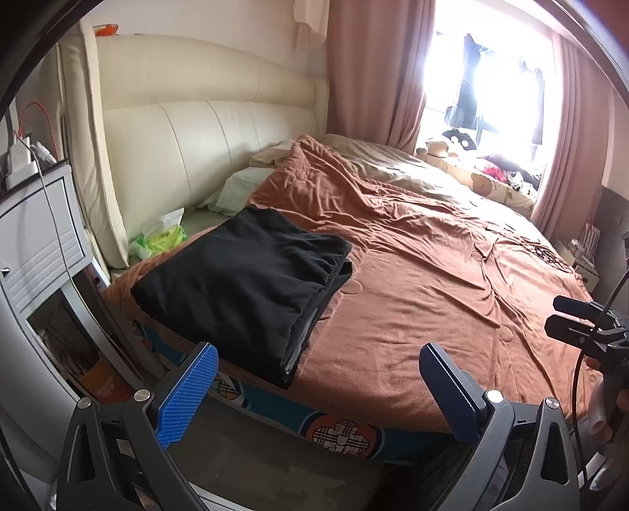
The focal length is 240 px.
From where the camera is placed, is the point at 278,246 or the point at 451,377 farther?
the point at 278,246

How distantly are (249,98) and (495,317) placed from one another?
1.22 meters

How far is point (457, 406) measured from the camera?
7.6 cm

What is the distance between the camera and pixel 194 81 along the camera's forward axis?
0.54 meters

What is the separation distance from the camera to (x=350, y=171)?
1048mm

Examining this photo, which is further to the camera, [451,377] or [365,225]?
[365,225]

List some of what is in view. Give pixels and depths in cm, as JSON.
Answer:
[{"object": "folded black garment", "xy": [244, 291], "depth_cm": 31.8}, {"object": "cream headboard", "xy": [205, 130], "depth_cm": 64.4}, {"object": "bed", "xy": [433, 275], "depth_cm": 58.7}, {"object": "green tissue pack", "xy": [163, 238], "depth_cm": 52.1}]

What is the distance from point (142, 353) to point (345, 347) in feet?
1.97

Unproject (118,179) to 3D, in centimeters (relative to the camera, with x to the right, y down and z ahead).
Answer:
(-48.5, -23.0, 41.1)

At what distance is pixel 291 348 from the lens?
0.26 meters

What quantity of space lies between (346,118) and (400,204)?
3.664 ft

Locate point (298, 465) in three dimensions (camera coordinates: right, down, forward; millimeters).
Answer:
(-58, 621, 600)

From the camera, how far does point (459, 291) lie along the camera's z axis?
545 mm

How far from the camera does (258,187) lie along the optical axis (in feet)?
2.35

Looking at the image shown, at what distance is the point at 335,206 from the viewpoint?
80.4 centimetres

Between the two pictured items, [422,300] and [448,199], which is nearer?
[422,300]

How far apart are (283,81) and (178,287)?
4.186 ft

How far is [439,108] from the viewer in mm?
1772
